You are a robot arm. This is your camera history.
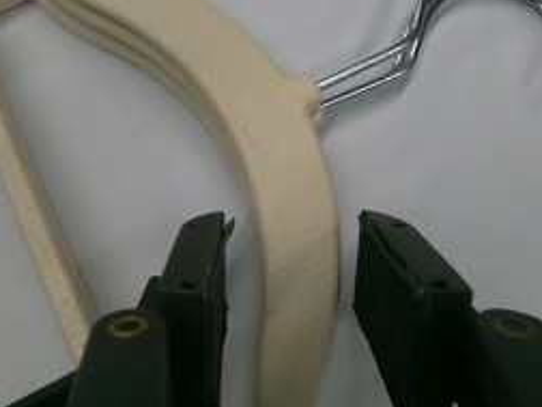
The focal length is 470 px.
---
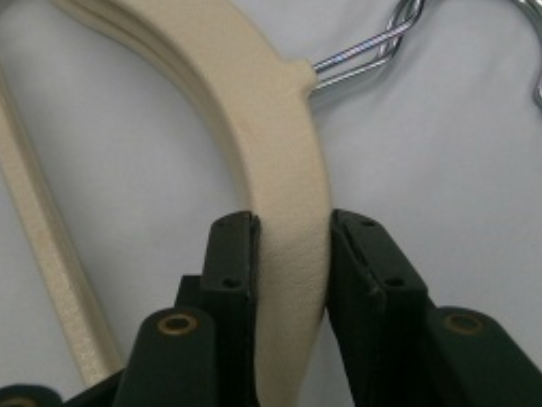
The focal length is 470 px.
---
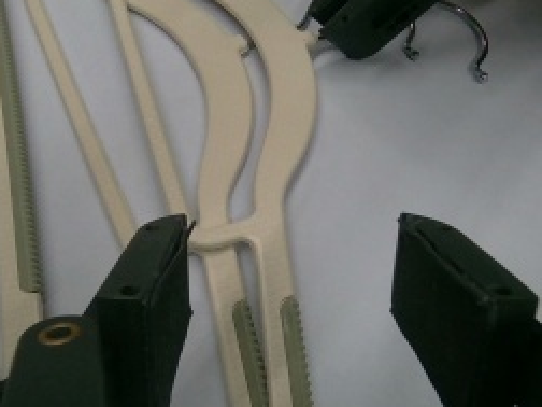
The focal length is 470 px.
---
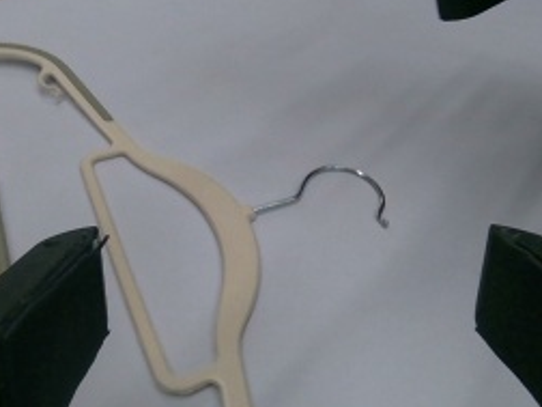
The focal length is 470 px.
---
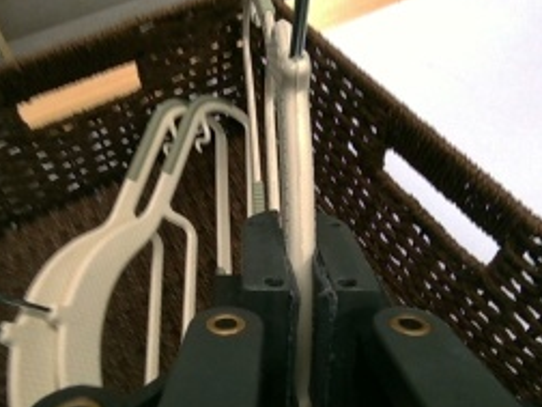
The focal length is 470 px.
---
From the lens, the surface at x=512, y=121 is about 0.416 m away.
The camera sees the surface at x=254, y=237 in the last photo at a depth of 0.096 m.
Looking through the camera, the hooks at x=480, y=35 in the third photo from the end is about 0.210 m away.
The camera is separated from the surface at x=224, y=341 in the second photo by 0.071 m.
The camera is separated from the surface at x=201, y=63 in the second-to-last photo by 0.350 m.
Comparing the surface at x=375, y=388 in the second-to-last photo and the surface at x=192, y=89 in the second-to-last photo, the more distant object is the surface at x=192, y=89 in the second-to-last photo.
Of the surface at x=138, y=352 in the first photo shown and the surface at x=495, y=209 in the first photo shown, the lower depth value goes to the surface at x=138, y=352 in the first photo shown.
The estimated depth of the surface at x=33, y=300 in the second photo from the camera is 0.114 m.
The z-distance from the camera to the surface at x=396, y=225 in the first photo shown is 0.089 m.
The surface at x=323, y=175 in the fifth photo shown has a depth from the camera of 0.330 m.
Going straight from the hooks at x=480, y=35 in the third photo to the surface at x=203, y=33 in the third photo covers 0.120 m.
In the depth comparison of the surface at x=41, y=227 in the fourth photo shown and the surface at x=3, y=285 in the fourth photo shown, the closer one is the surface at x=3, y=285 in the fourth photo shown.
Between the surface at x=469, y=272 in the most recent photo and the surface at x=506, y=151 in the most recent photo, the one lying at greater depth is the surface at x=506, y=151 in the most recent photo.
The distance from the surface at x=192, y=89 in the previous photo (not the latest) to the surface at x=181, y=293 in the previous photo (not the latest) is 0.166 m.
